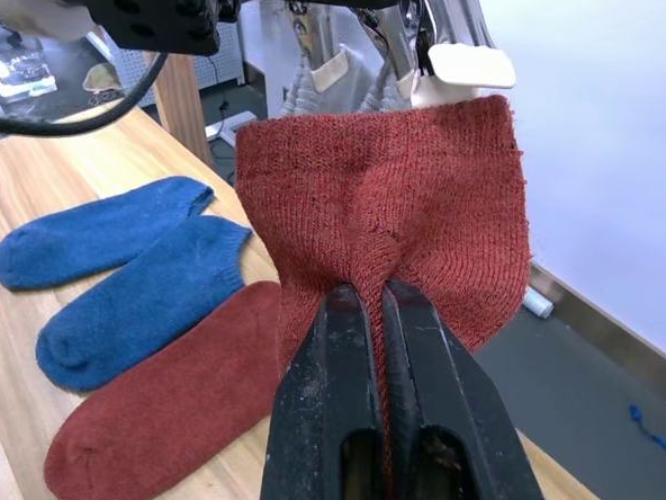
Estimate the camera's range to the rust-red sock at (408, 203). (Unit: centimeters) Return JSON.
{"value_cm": 10.7}
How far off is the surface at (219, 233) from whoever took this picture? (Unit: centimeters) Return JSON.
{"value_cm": 37.1}
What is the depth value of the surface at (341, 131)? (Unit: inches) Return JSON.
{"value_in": 4.2}
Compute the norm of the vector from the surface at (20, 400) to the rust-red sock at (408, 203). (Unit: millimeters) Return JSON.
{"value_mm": 292}
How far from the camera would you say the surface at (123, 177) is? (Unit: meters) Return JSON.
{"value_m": 0.429}
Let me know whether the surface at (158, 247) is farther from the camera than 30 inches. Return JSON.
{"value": false}
